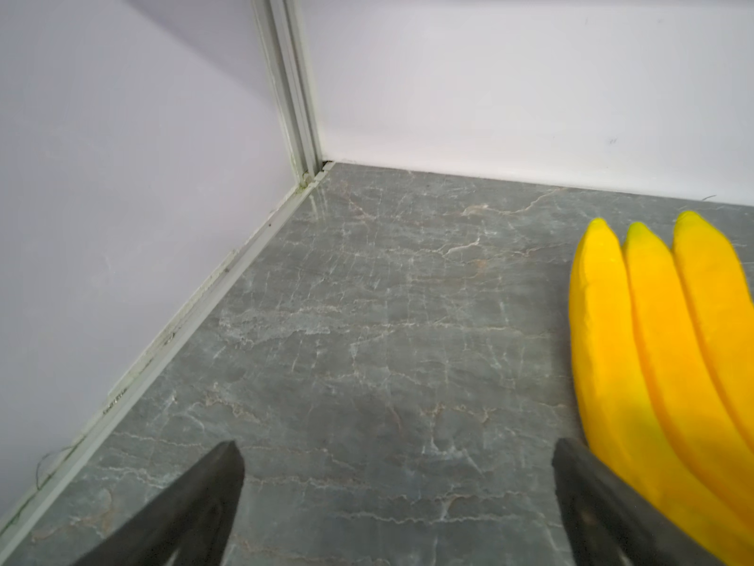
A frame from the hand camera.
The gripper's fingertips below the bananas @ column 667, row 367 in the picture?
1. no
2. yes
2. yes
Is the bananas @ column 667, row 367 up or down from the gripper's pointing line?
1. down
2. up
1. down
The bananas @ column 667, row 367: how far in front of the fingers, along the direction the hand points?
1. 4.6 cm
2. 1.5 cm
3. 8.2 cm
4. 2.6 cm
3. 8.2 cm
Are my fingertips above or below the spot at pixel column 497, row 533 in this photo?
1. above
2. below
1. above
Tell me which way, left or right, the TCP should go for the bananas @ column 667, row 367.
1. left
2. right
2. right
